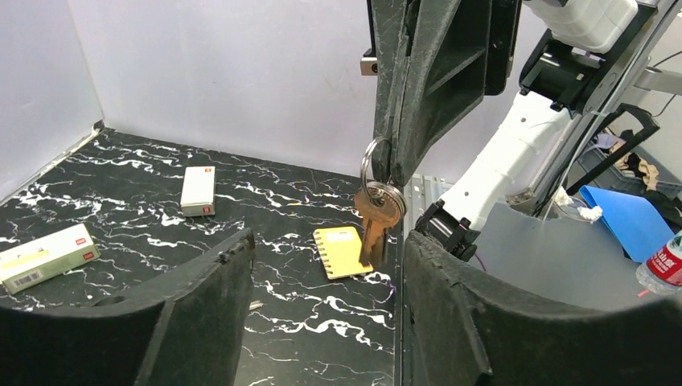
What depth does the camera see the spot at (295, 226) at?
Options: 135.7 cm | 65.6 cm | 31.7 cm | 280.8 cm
65.6 cm
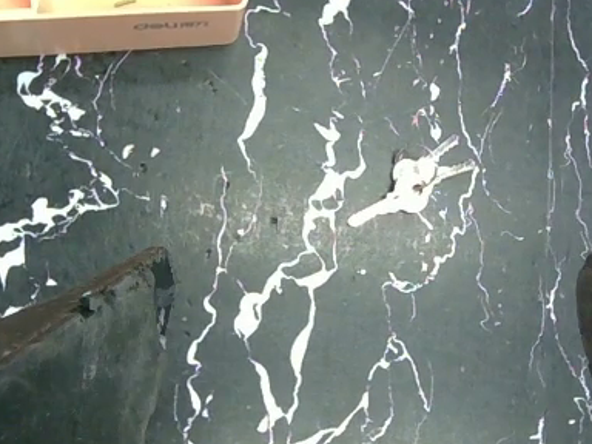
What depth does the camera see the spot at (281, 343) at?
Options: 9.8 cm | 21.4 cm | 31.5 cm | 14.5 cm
31.5 cm
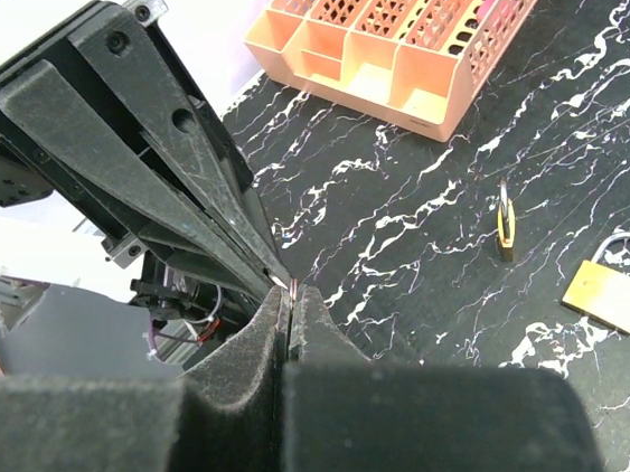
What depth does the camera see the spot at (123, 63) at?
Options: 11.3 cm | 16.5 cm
16.5 cm
